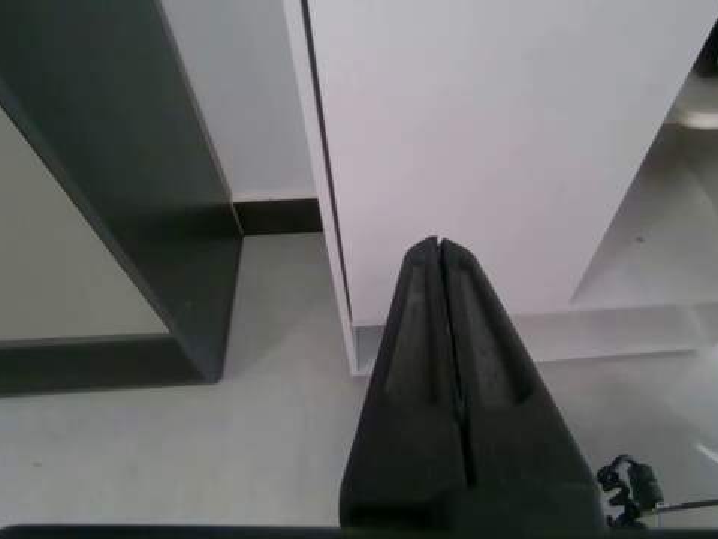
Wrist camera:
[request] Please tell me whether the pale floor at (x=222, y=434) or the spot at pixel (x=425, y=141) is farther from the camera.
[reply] The pale floor at (x=222, y=434).
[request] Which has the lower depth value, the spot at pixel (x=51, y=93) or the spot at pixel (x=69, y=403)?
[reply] The spot at pixel (x=51, y=93).
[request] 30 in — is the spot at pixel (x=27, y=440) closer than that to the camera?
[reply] Yep.
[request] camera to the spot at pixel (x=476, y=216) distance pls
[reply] About 15.3 in.
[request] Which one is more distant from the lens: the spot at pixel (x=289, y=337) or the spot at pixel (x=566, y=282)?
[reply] The spot at pixel (x=289, y=337).
